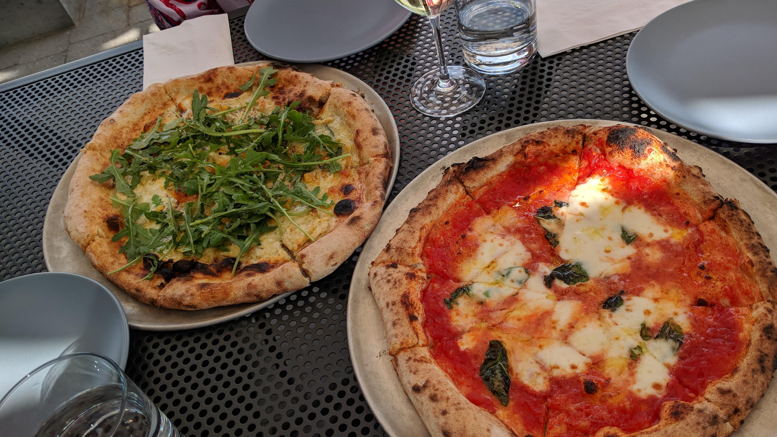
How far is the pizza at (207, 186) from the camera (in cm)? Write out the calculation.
Endpoints: (70, 186), (385, 186)
True size ~ 29.2 cm
Size in the image = 385 - 70 = 315 px
Focal length ~ 640 px
Depth = focal length * true size / size in the image = 640 * 29.2 / 315 = 59.3 cm
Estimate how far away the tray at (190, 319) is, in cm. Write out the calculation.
Endpoints: (47, 270), (397, 130)
True size ~ 35.5 cm
Size in the image = sqrt((397 - 47)**2 + (270 - 130)**2) = 377 px
Depth = focal length * true size / size in the image = 640 * 35.5 / 377 = 60.3 cm
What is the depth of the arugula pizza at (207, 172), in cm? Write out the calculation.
Endpoints: (70, 184), (387, 184)
True size ~ 29.3 cm
Size in the image = 387 - 70 = 317 px
Depth = focal length * true size / size in the image = 640 * 29.3 / 317 = 59.2 cm
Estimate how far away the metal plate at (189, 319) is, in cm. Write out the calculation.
Endpoints: (47, 268), (395, 124)
True size ~ 35.5 cm
Size in the image = sqrt((395 - 47)**2 + (268 - 124)**2) = 377 px
Depth = focal length * true size / size in the image = 640 * 35.5 / 377 = 60.3 cm
